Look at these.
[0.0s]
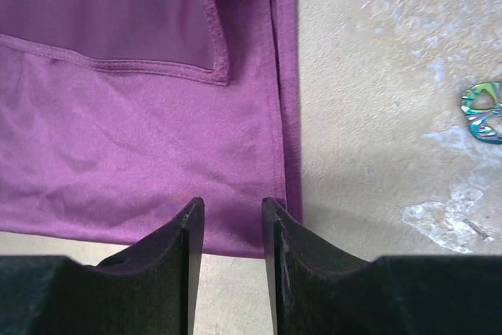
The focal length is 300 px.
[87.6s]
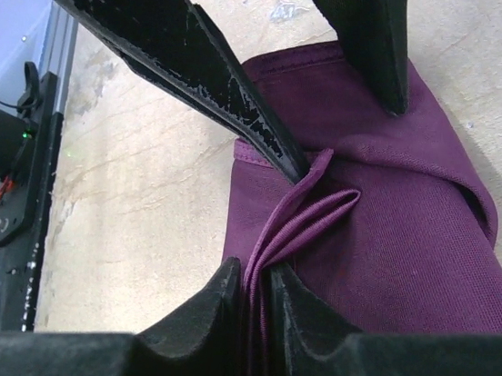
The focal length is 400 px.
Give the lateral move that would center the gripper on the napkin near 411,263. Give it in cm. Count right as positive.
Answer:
4.8
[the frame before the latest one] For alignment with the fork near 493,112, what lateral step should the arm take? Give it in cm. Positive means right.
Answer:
10.1
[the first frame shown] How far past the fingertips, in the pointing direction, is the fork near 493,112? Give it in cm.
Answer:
0.9
